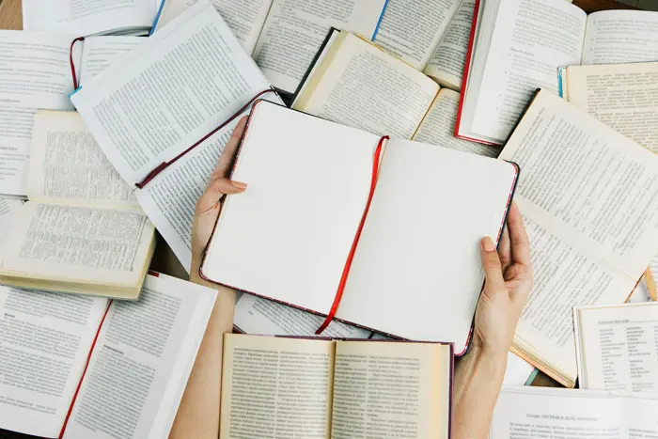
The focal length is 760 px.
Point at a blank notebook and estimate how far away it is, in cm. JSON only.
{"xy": [330, 211], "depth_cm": 79.7}
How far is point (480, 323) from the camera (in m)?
0.774
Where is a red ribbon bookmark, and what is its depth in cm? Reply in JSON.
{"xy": [356, 241], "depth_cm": 79.7}
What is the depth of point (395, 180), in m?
0.794
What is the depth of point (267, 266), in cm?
79.5
